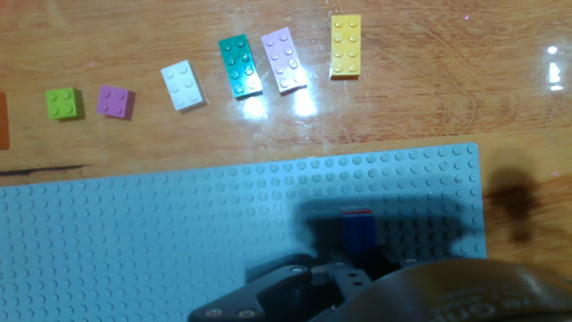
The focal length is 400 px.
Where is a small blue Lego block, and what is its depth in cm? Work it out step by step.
Location: (358, 224)
Endpoints: (342, 234), (375, 234)
Apparent size = 375 − 342 = 33 px
True size ≈ 1.9 cm
Depth = focal length × true size / apparent size = 400 × 1.9 / 33 = 23.0 cm
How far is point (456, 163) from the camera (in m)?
0.229
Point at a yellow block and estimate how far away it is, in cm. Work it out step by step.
Location: (346, 23)
Endpoints: (332, 45), (360, 45)
Apparent size = 360 − 332 = 28 px
True size ≈ 1.6 cm
Depth = focal length × true size / apparent size = 400 × 1.6 / 28 = 22.9 cm
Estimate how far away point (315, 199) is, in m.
0.232
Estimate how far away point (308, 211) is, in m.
0.232
